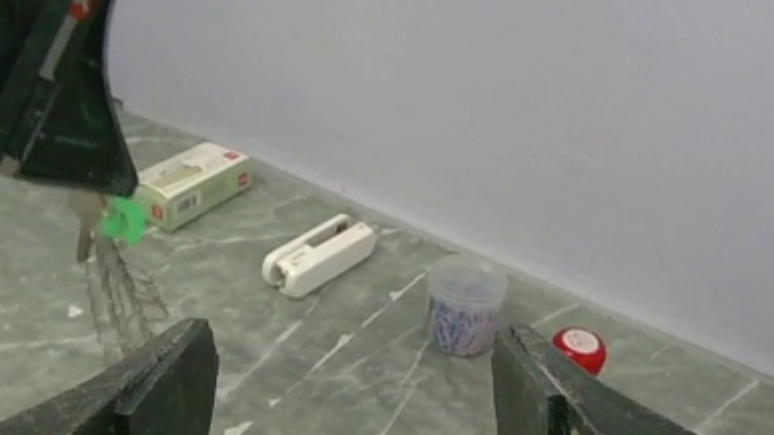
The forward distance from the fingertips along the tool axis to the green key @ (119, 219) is 0.199m.
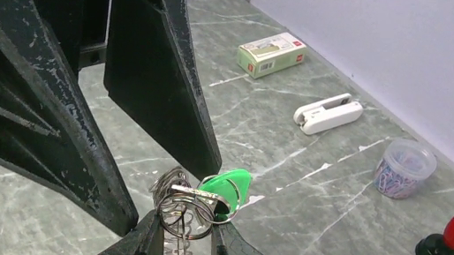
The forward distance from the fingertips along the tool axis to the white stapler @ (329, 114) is 0.314m.
